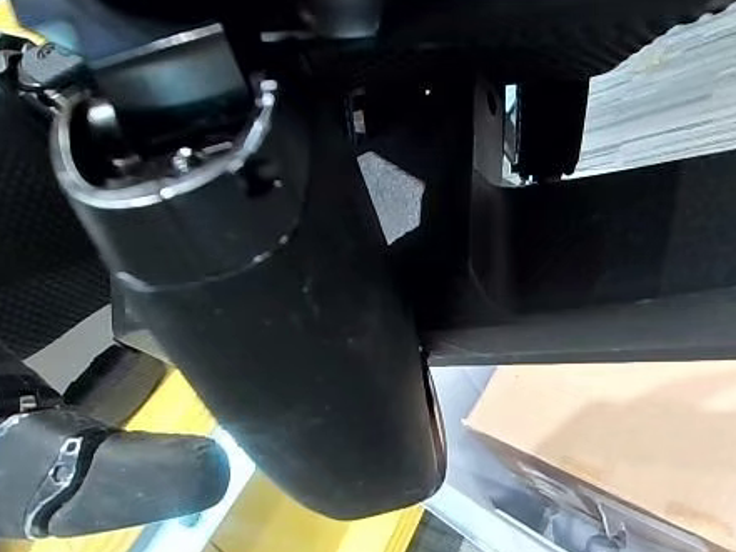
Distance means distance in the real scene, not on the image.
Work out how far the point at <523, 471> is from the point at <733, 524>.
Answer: About 8.3 in.
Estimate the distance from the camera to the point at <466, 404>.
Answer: About 21.3 in.
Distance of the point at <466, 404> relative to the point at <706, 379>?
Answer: About 9.1 in.
